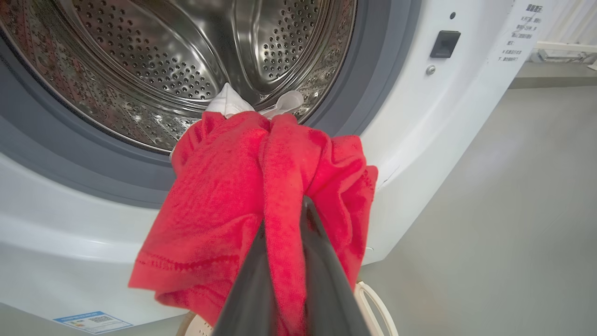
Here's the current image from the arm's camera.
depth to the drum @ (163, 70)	45.5 centimeters
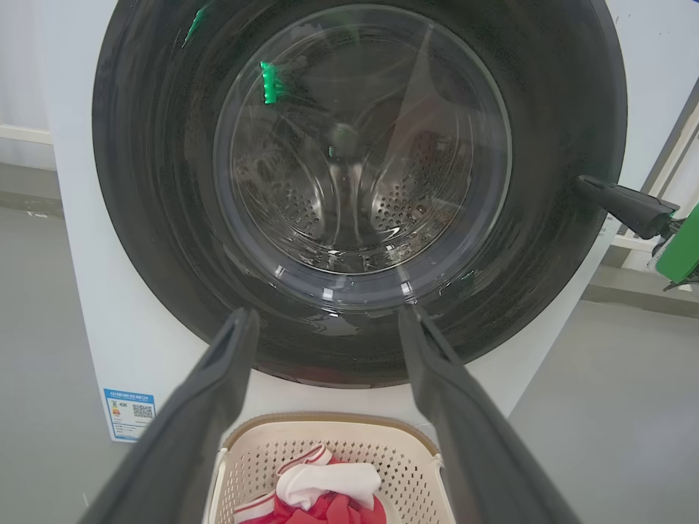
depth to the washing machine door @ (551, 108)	31.3 centimeters
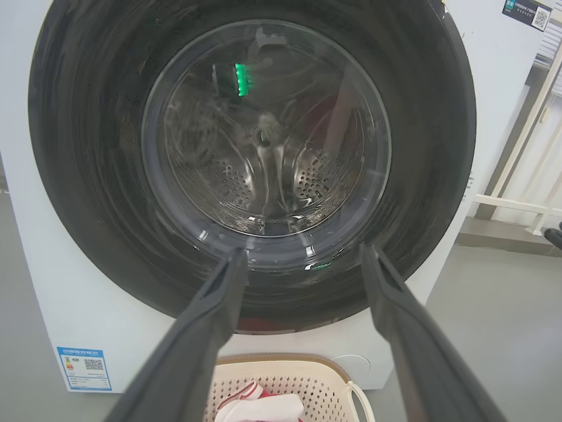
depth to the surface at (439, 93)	29.1 centimeters
